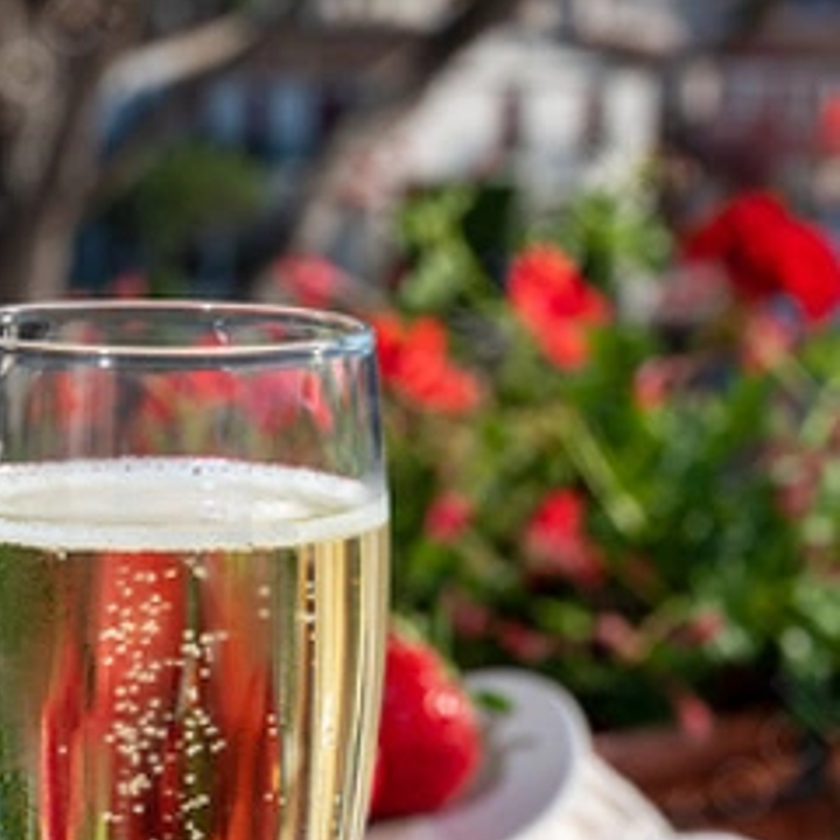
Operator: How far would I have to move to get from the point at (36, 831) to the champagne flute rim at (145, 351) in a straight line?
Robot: A string stretched from the point at (36, 831) to the champagne flute rim at (145, 351) would measure 6.6 cm.
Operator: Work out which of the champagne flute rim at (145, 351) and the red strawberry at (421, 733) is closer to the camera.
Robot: For the champagne flute rim at (145, 351) versus the red strawberry at (421, 733), closer to the camera is the champagne flute rim.
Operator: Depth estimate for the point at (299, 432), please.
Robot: The photo places the point at (299, 432) at a depth of 54.8 cm.
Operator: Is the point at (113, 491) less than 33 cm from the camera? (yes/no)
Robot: No
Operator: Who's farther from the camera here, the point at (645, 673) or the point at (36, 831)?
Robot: Ranking the point at (645, 673) and the point at (36, 831) by depth, the farther comes out as the point at (645, 673).
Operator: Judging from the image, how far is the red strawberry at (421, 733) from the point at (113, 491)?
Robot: From the red strawberry at (421, 733) to the point at (113, 491) it is 25.3 cm.
